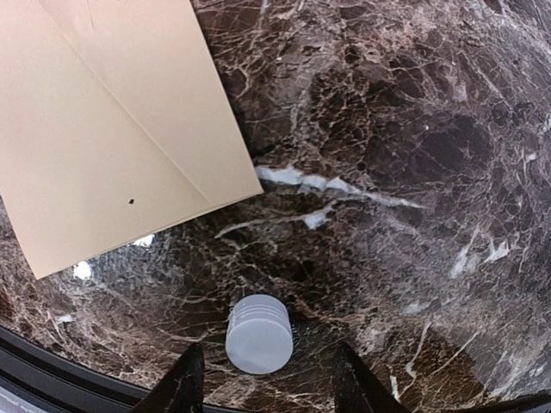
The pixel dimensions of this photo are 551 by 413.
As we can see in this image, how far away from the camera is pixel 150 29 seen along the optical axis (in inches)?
3.56

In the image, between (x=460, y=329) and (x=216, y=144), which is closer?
(x=216, y=144)

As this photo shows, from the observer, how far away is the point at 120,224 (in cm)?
9.9

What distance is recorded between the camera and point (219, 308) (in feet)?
0.369

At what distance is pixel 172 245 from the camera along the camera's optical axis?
0.107m

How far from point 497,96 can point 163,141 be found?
151mm

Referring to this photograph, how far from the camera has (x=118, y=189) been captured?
0.097 meters

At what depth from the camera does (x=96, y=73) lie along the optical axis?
0.091m

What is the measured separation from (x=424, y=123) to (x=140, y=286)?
0.133 meters

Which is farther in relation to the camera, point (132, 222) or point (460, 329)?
point (460, 329)

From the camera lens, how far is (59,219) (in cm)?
9.9

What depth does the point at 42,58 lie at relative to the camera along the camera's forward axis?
0.087 metres

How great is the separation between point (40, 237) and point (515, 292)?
24.6 centimetres

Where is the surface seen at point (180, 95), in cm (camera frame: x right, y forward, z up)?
(-3.0, 9.4, 3.8)

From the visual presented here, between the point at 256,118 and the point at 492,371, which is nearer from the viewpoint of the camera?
the point at 256,118

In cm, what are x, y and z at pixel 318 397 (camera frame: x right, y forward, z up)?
(2.6, 12.4, -9.5)

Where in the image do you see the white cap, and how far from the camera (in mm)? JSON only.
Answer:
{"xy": [258, 334], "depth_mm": 92}

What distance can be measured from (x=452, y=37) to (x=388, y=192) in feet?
0.264
